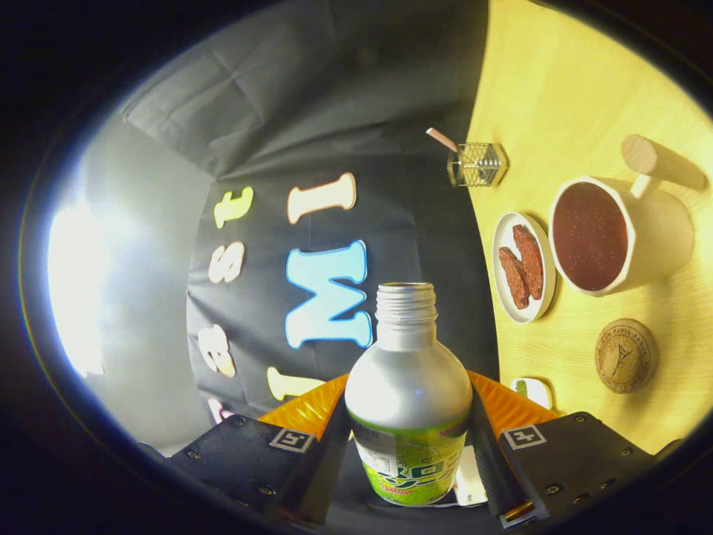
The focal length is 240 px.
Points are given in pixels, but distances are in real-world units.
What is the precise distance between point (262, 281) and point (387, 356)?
2.606ft

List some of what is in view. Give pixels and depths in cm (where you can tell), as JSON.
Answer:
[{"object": "small white plate", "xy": [523, 267], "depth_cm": 30.7}, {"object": "pale cup", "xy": [622, 234]}, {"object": "bottle", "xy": [408, 401], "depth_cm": 8.3}, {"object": "yellow wooden counter", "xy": [581, 96]}, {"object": "round cork coaster", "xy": [625, 355]}, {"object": "small wire holder", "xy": [478, 163]}]

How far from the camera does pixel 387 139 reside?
816 mm

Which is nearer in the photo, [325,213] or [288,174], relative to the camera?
[325,213]

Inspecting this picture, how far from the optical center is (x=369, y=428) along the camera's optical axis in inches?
3.43

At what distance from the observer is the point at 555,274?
234mm

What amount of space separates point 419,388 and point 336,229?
28.30 inches

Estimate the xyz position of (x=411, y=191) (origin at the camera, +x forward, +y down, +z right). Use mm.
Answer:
(725, -279, 166)

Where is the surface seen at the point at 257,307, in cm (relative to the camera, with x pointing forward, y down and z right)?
(78.9, 15.3, -35.0)

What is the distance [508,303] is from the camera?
1.161 ft

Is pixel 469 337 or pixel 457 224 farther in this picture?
pixel 457 224

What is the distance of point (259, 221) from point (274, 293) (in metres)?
0.364

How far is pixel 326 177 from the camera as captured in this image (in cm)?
87.5

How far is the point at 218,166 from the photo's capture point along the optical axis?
107.8cm

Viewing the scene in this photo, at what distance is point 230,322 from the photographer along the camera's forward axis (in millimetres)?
824

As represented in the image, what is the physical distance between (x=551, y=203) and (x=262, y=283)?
836mm

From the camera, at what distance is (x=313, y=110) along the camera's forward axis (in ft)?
2.595

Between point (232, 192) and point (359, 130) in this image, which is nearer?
point (359, 130)
